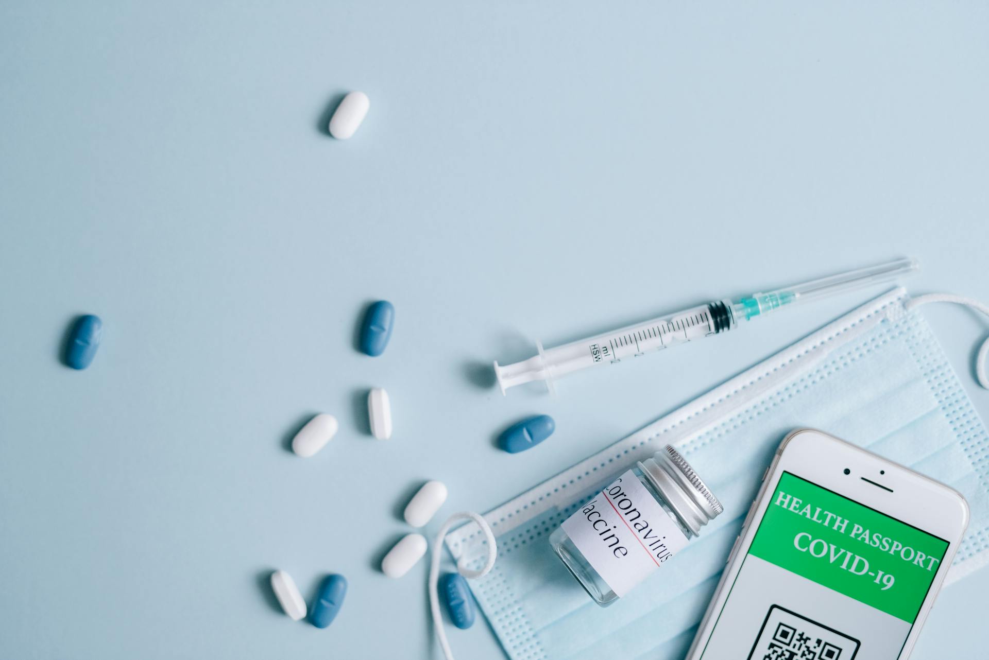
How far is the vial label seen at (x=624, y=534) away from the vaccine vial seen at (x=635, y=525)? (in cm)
0.4 cm
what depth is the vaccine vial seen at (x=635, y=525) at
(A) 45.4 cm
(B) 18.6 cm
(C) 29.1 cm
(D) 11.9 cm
(C)
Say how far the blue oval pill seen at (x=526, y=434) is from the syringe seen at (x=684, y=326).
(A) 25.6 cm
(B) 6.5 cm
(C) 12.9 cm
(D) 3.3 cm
(B)
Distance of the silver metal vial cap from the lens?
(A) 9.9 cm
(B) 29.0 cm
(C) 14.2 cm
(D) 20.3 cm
(B)
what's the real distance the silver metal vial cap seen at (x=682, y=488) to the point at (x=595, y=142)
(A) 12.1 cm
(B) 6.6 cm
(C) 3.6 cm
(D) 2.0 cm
(A)
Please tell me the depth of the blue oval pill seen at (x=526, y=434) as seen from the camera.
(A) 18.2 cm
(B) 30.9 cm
(B)
